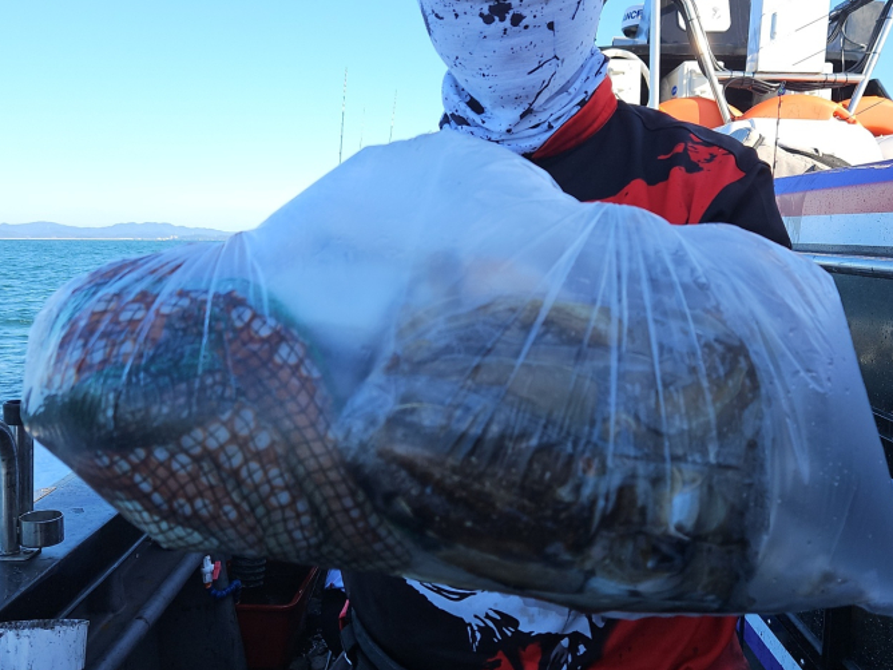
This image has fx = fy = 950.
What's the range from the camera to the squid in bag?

About 489 mm.

